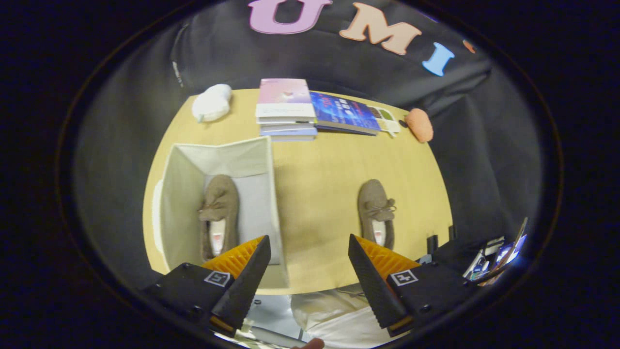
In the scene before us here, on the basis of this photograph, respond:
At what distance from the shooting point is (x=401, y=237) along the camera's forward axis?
388 millimetres

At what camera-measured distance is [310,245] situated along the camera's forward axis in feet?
1.092

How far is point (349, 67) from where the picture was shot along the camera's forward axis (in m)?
0.575

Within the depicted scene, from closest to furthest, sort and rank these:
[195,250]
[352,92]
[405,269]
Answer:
[405,269], [195,250], [352,92]

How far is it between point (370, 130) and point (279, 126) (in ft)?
1.039

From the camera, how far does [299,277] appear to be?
290 mm

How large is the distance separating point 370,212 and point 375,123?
38.5 cm

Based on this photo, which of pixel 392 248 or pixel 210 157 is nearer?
pixel 210 157

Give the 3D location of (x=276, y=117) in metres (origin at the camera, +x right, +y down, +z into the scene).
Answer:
(-0.096, -0.190, 0.375)

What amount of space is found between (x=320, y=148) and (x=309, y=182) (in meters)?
0.134

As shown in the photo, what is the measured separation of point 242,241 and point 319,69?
0.846m

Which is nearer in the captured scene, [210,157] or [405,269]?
[405,269]

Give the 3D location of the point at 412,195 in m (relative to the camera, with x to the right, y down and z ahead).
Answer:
(0.338, 0.056, 0.468)

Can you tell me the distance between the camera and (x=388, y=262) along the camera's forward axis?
0.285 feet

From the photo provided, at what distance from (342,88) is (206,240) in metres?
0.936

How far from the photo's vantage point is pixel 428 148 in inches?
24.94

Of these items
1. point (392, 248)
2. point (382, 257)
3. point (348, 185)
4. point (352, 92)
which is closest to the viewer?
point (382, 257)

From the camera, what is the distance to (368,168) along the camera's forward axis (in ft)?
1.566

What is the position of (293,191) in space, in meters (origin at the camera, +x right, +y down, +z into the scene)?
(-0.050, 0.031, 0.389)

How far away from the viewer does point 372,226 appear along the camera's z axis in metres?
0.337

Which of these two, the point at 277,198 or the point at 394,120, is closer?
the point at 277,198

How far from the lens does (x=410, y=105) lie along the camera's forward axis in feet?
2.596

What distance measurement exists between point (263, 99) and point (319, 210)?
15.71 inches
